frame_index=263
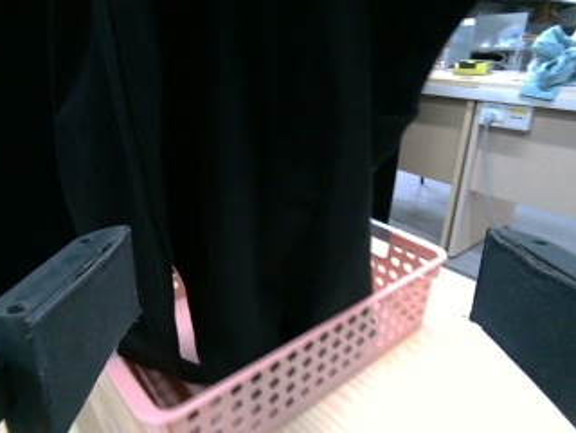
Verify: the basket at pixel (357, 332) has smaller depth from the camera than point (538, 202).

yes

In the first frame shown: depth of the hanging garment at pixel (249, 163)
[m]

0.23 metres

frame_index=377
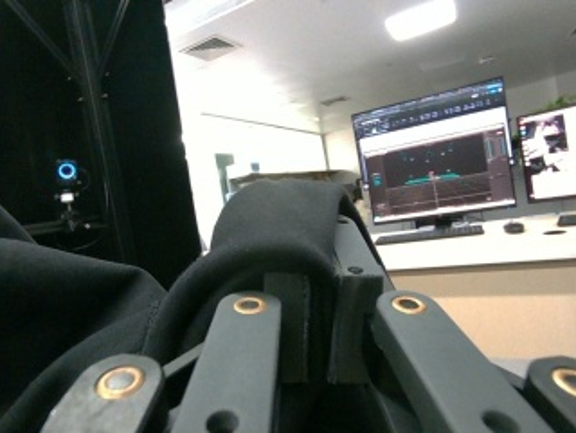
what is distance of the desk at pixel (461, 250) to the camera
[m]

1.48 metres

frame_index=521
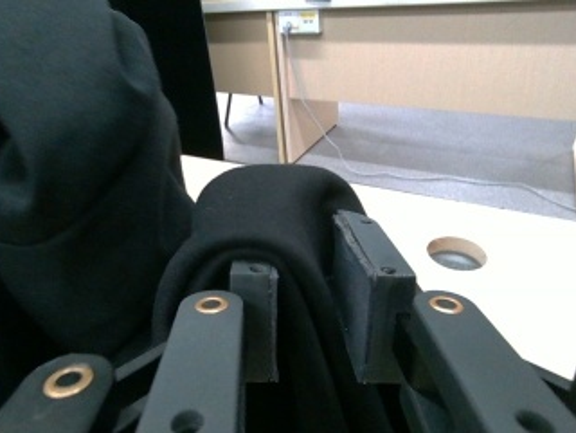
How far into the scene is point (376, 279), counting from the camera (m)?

0.07 metres

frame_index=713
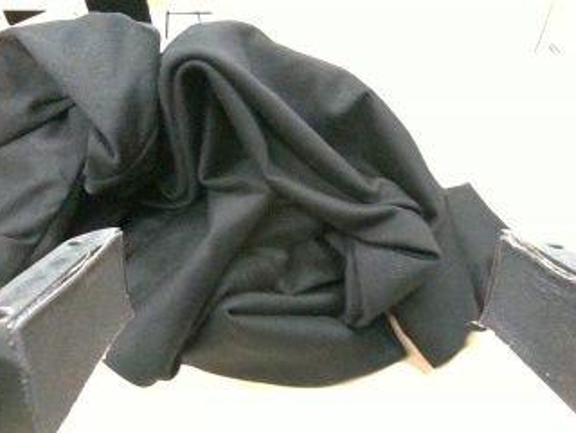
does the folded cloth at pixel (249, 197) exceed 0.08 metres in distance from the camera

yes

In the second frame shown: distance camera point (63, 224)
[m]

1.37 metres

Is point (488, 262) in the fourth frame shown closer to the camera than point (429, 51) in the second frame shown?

yes

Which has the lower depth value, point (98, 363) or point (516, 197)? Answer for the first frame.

point (98, 363)

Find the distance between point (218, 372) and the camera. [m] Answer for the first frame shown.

0.28 metres

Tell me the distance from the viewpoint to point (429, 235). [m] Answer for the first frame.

1.97 metres

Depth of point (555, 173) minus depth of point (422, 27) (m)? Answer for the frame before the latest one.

0.35 metres

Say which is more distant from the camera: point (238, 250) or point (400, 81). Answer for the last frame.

point (400, 81)

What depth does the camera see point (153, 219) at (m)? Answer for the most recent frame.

0.21 metres

